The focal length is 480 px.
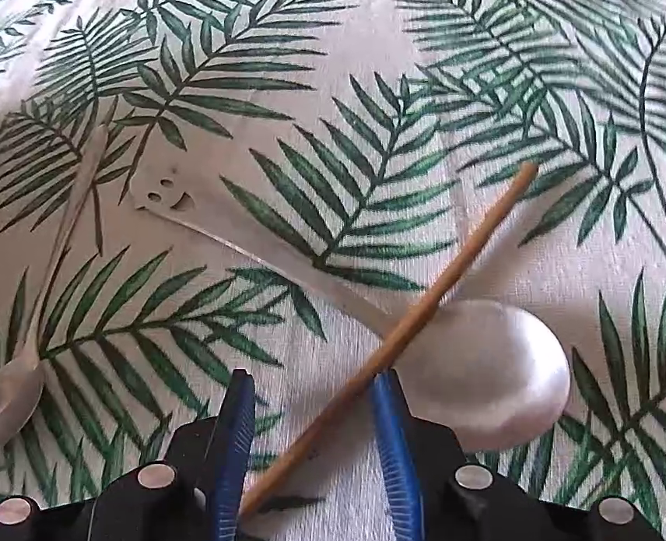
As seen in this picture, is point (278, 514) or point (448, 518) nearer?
point (448, 518)

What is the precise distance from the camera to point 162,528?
68 mm

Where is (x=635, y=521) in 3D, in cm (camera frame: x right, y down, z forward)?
(5.3, 4.4, 6.3)

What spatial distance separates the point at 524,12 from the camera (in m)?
0.201

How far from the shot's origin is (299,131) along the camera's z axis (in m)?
0.176

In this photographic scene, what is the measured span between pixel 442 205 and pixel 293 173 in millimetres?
53

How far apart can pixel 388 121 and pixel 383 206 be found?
39 mm

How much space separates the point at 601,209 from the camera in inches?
5.90

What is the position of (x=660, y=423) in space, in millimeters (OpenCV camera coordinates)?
(100, 46, 116)

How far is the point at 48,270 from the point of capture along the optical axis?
6.26 inches

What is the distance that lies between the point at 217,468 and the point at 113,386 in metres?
0.073

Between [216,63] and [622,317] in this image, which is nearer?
[622,317]

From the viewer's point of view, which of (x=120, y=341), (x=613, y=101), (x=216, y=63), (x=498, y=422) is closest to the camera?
(x=498, y=422)

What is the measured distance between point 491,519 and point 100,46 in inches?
10.71

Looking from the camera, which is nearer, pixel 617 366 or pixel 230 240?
pixel 617 366

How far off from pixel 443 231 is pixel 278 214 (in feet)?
0.180

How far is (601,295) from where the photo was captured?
0.136m

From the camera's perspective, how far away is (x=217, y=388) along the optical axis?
135 mm

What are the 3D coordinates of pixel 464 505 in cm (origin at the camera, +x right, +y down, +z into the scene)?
(2.3, 4.0, 7.3)

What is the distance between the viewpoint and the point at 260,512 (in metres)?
0.118

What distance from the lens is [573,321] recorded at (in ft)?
0.439

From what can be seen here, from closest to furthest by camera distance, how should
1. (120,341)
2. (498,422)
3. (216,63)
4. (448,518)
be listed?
1. (448,518)
2. (498,422)
3. (120,341)
4. (216,63)
